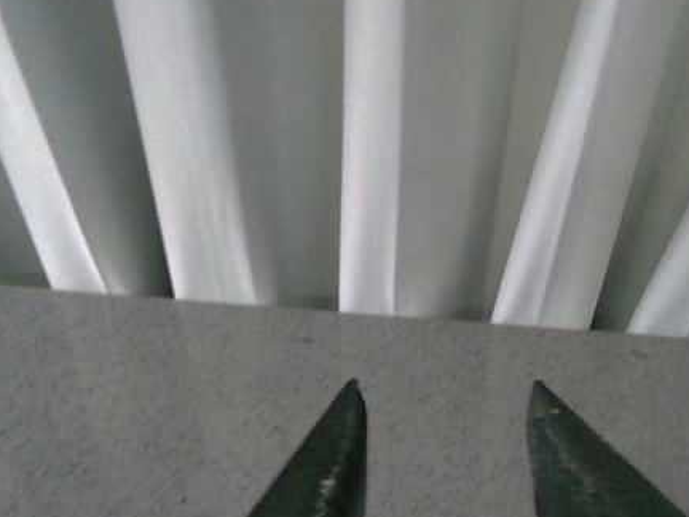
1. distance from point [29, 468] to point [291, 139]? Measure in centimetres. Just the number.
30.4
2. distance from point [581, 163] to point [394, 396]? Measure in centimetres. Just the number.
22.2
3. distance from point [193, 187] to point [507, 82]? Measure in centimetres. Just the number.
25.8
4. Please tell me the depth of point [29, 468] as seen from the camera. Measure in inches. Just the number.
17.2
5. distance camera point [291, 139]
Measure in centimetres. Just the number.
52.0
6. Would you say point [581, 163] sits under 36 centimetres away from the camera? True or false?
false
